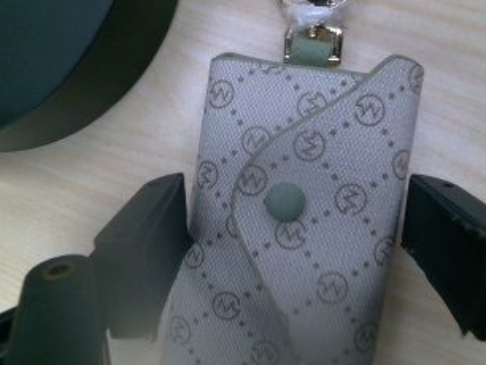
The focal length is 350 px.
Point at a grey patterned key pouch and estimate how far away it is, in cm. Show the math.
Position in the image: (275, 303)
Edge pixels: (192, 193), (394, 230)
Apparent span = sqrt((394 - 192)**2 + (230 - 193)**2) = 205 px
Actual span ~ 5.9 cm
Distance = focal length * actual span / apparent span = 350 * 5.9 / 205 = 10.1 cm
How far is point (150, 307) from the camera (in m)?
0.069
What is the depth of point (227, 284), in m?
0.100
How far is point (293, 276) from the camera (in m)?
0.092
